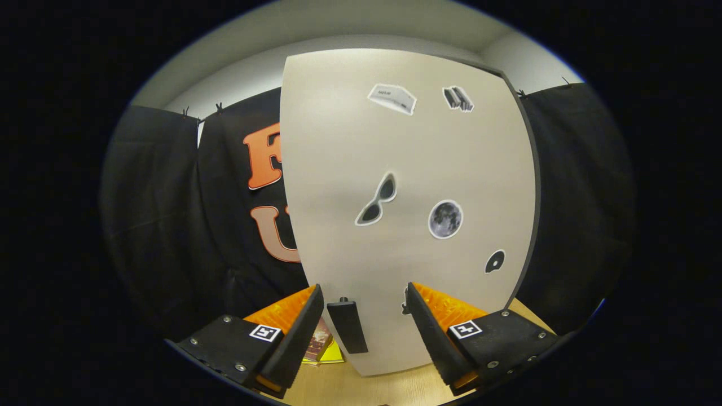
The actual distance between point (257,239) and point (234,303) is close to 0.48 metres.
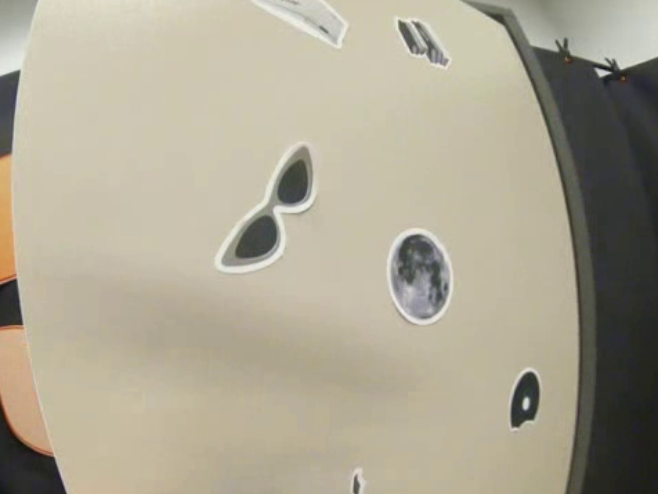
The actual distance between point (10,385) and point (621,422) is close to 1.27 metres.
